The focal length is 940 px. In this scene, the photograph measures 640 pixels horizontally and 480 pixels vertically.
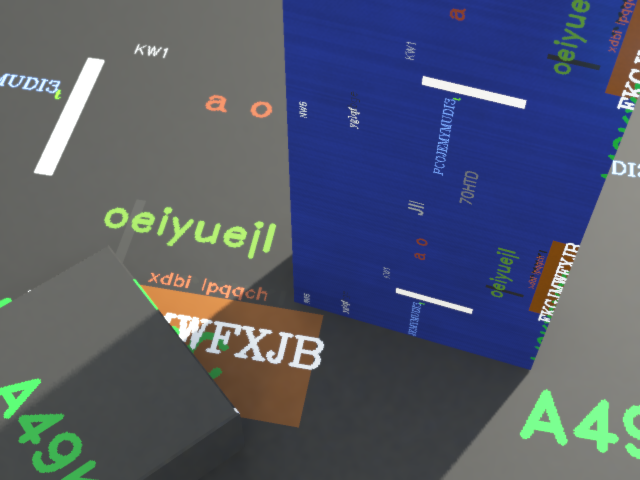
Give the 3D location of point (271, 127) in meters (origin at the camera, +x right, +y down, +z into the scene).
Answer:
(-0.021, -0.048, 0.404)

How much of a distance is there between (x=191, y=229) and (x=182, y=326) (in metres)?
0.044

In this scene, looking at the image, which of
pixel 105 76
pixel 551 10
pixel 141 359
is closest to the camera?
pixel 551 10

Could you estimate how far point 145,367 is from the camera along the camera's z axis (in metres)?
0.307

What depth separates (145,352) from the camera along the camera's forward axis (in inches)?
12.19

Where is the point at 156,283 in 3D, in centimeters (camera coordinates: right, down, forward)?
(-6.2, 1.7, 35.8)

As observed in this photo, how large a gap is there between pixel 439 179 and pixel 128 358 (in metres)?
0.118

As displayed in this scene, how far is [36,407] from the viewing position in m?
0.298

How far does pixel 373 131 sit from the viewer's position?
0.263 meters

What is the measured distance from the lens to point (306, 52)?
24.7 centimetres

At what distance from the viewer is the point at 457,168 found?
0.866ft

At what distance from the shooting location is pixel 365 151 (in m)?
0.271

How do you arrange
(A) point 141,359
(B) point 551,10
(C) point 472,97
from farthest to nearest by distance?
(A) point 141,359, (C) point 472,97, (B) point 551,10

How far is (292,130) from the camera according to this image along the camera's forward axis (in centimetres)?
27.4

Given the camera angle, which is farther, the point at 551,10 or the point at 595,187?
the point at 595,187

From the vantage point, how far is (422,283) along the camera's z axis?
0.315 metres

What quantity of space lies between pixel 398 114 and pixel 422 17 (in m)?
0.035

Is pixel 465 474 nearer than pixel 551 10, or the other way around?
pixel 551 10

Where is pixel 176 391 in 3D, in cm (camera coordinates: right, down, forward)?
(-4.6, 4.8, 30.2)

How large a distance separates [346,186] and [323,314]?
78 mm

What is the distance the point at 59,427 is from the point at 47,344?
0.031 meters

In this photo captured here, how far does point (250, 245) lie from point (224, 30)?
0.406 feet

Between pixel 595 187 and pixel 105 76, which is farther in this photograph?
pixel 105 76
